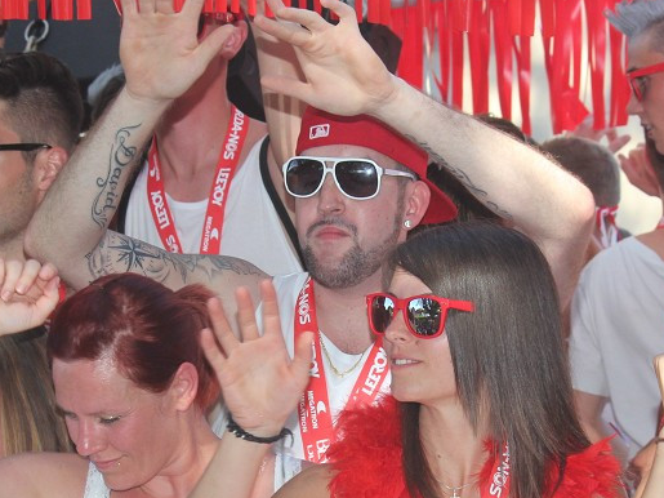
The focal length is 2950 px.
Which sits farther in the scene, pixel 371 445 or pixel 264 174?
pixel 264 174

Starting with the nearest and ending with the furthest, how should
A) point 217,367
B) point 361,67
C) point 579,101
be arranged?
point 217,367 → point 361,67 → point 579,101

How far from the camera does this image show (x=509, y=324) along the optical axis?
5.55m

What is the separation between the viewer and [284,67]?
6.98 metres

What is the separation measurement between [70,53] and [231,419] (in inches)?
216

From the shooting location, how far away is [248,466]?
4.99m

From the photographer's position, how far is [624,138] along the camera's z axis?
15.2 meters

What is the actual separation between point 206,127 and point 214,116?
0.05m

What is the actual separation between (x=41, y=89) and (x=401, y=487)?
239 cm

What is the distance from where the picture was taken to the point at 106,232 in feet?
22.0

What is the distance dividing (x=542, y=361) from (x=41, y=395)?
4.32 feet

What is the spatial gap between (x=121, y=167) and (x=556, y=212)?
95 centimetres

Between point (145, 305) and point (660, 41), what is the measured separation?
2.75m

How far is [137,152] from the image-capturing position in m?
6.41

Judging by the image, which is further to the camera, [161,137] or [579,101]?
[579,101]

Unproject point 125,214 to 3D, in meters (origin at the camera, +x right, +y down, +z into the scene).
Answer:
(-0.59, -0.10, 8.41)

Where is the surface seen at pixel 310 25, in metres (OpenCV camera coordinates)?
(-0.04, -0.44, 5.78)

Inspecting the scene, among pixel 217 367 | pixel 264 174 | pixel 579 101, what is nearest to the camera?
pixel 217 367

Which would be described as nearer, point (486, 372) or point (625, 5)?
point (486, 372)

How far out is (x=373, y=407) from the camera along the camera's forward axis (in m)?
5.90

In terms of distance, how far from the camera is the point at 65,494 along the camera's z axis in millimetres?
5846

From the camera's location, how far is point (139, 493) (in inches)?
229

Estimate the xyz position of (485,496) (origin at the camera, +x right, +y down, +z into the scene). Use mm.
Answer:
(284, 456, 5446)
